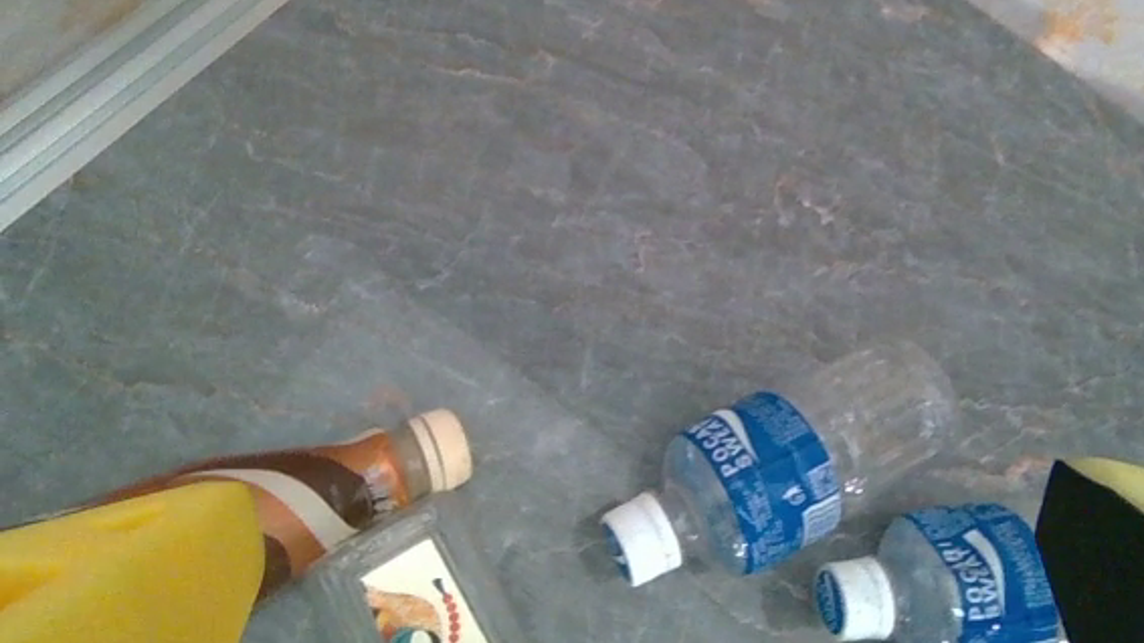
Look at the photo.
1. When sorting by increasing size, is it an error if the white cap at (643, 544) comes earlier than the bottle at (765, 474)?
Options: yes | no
no
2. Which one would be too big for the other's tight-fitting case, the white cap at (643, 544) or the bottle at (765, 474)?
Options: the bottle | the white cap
the bottle
